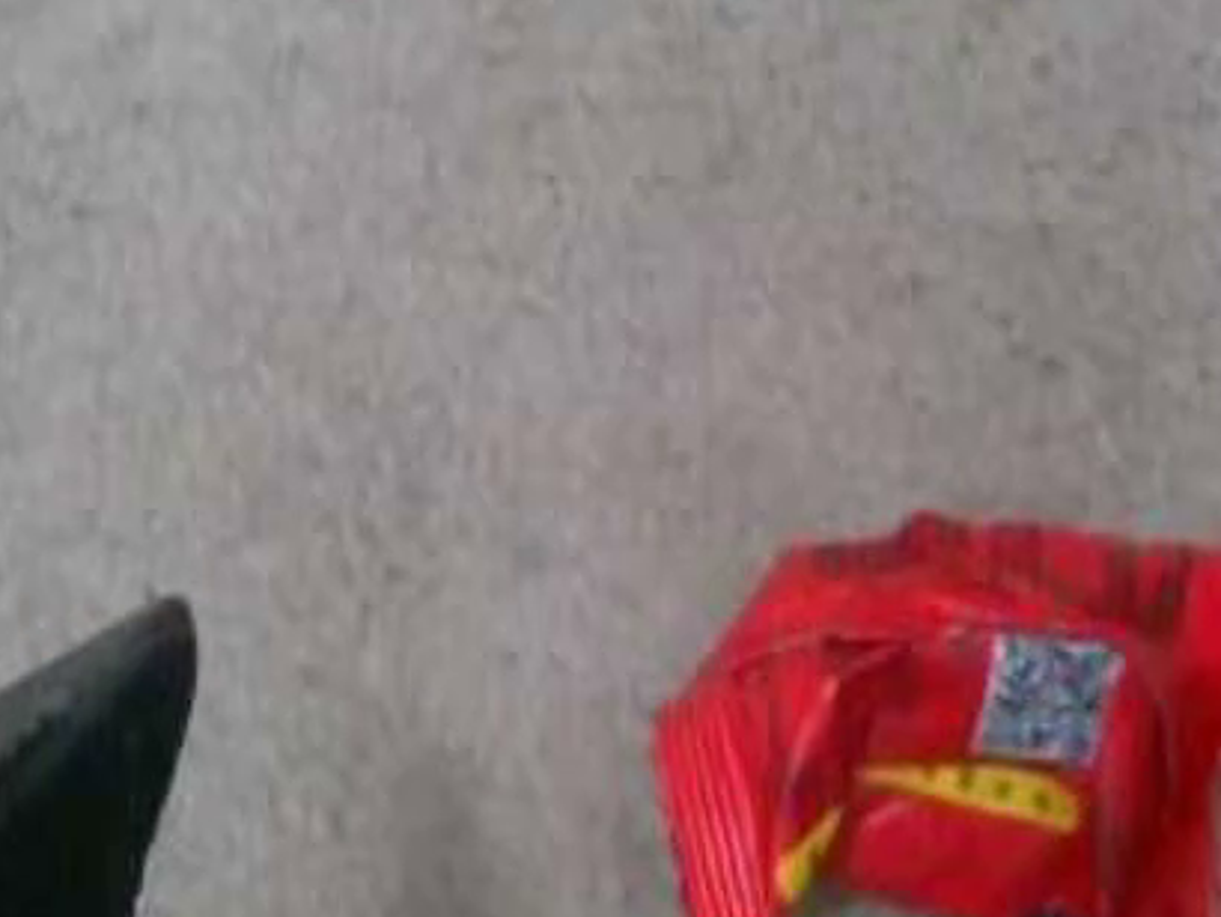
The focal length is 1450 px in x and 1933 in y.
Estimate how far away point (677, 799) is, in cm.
13.9
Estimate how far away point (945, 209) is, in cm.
17.3
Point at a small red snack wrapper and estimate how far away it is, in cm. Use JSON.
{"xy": [960, 721], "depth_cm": 14.1}
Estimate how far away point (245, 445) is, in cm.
16.3
